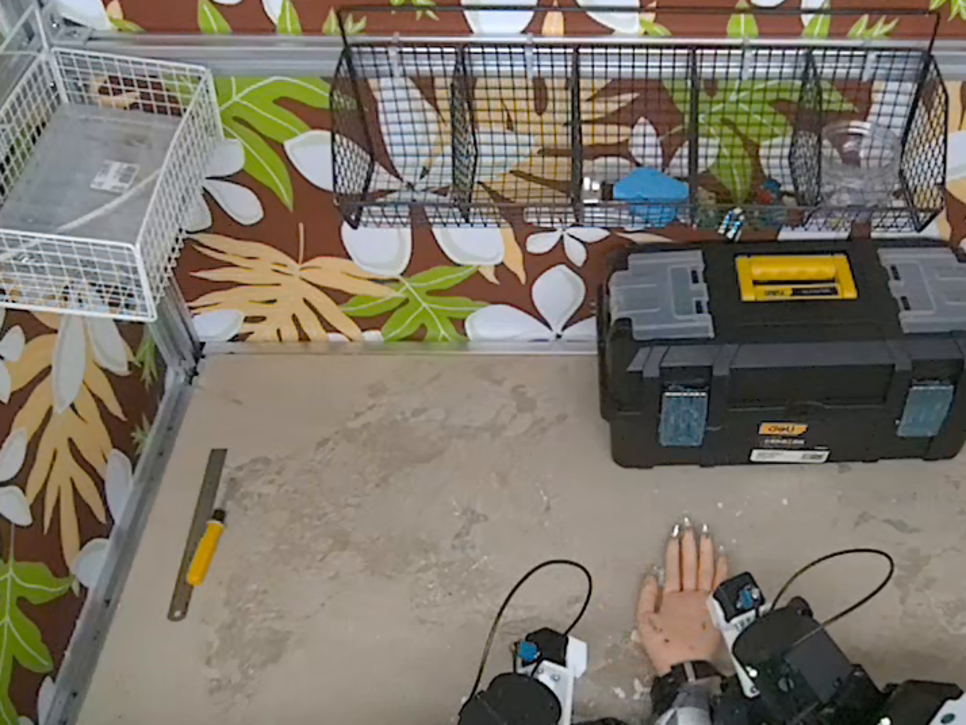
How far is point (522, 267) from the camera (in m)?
1.184
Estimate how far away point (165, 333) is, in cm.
122.0
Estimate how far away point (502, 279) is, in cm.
119.5
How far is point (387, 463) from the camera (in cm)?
112.6
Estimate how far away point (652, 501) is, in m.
1.089
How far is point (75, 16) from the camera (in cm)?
93.6
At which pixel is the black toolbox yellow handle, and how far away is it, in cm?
(710, 351), 98.5 cm
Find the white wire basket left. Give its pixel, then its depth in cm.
(54, 180), 86.9 cm
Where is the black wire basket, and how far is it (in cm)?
(581, 118), 99.3 cm
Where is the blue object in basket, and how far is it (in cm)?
(643, 190), 96.1 cm
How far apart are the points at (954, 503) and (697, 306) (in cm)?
36.3
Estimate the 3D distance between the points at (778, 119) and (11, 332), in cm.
75.8
